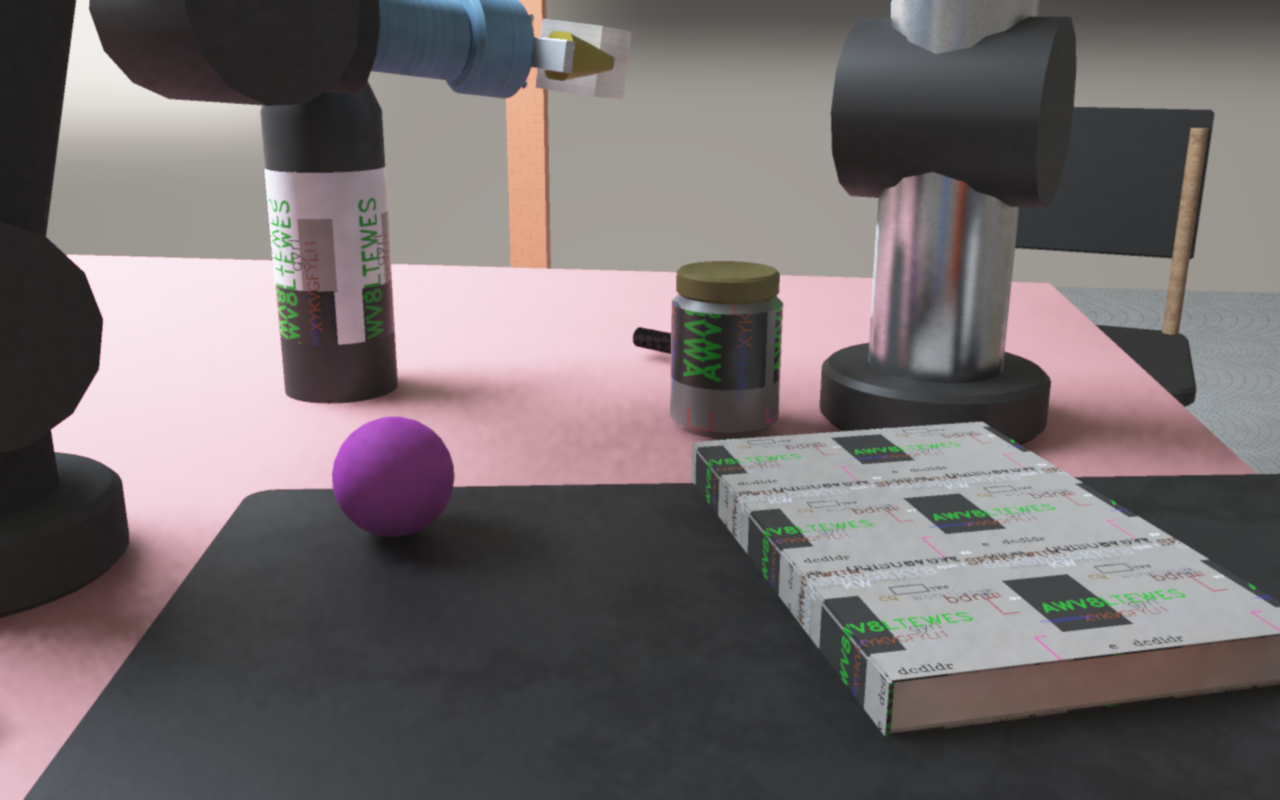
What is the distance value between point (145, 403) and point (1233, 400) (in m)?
3.213

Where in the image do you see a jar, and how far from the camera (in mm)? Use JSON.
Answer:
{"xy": [726, 349], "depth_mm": 673}

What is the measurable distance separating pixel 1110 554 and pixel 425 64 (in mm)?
441

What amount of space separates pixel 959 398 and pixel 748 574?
0.217 metres

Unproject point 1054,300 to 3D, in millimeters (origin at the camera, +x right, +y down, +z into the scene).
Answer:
(391, -94, 1087)

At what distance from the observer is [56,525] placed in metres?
0.481

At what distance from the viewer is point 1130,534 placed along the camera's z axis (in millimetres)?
502

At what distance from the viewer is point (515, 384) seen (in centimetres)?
80.6

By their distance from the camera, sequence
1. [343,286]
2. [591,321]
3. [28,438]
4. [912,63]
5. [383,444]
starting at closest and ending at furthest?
[28,438] → [383,444] → [912,63] → [343,286] → [591,321]

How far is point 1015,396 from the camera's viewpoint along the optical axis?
0.669 metres

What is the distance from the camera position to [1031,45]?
0.616 meters

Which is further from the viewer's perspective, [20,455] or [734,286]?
[734,286]

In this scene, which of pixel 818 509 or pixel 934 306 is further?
pixel 934 306

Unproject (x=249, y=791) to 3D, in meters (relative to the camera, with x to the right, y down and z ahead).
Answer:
(-0.122, 0.122, 0.360)

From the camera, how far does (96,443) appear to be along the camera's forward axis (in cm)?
68.1

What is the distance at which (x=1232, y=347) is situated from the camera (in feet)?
12.644

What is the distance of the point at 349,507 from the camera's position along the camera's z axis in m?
0.526

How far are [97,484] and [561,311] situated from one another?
551 mm
